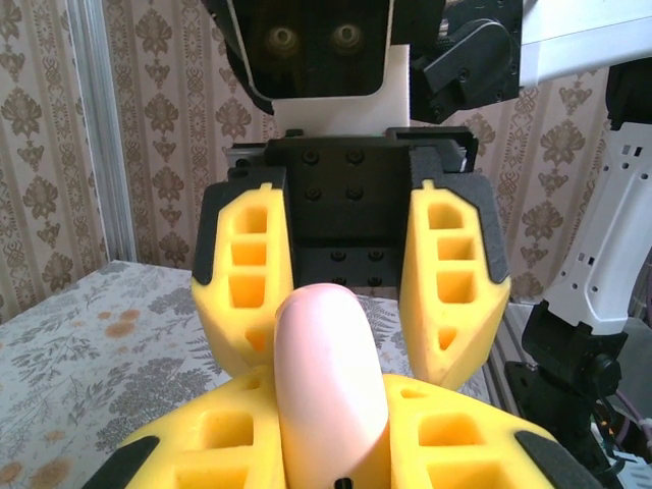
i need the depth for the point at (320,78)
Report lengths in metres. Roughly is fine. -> 0.12 m.
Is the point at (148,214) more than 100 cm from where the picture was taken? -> No.
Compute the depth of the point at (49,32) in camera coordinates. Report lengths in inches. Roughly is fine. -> 25 in.
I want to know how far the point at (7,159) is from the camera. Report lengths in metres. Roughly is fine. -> 0.59 m.
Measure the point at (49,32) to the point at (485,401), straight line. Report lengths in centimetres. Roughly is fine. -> 86 cm.
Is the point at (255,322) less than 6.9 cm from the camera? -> No.
